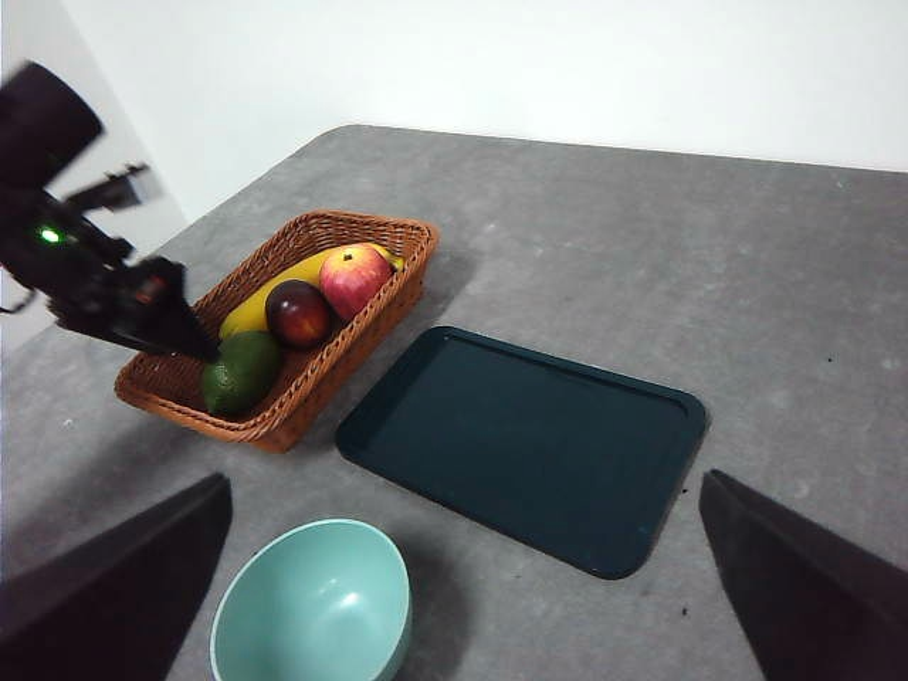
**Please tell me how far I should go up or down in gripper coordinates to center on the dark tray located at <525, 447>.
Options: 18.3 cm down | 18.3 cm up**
18.3 cm down

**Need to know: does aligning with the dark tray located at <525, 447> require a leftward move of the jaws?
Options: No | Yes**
No

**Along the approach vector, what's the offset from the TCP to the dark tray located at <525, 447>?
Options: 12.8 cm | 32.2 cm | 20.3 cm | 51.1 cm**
32.2 cm

